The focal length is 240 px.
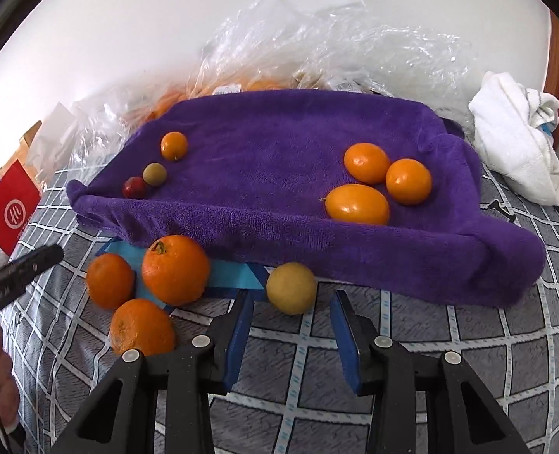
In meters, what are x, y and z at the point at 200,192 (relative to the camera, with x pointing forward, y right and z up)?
(0.195, -0.067, 0.029)

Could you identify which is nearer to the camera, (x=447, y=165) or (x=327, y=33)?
(x=447, y=165)

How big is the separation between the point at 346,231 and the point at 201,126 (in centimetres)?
24.6

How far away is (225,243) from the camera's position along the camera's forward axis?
14.0 centimetres

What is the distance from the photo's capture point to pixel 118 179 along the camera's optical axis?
0.659ft

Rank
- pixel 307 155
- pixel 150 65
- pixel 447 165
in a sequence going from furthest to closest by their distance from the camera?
pixel 150 65
pixel 307 155
pixel 447 165

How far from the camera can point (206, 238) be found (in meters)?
0.141

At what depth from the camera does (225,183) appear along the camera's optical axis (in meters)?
0.199

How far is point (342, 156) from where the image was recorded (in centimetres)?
20.1

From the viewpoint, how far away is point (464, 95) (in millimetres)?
239

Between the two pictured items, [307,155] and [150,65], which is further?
[150,65]

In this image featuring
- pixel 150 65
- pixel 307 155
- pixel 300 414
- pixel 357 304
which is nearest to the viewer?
pixel 300 414

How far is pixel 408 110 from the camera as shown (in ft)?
0.710

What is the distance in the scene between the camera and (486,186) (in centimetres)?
15.7

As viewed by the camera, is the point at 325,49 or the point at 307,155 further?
the point at 325,49

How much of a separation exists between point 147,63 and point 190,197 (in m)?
0.427

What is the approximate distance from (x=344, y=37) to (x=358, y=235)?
1.084 feet

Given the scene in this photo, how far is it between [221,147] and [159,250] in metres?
0.154

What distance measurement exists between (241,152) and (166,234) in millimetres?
118

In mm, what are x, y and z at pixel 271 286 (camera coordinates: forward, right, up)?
(117, -4, -30)

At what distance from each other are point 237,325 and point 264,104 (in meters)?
0.260

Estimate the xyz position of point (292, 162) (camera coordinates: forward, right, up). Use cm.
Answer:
(20.5, 1.1, 5.7)

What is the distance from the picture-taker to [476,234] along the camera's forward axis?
0.093 meters
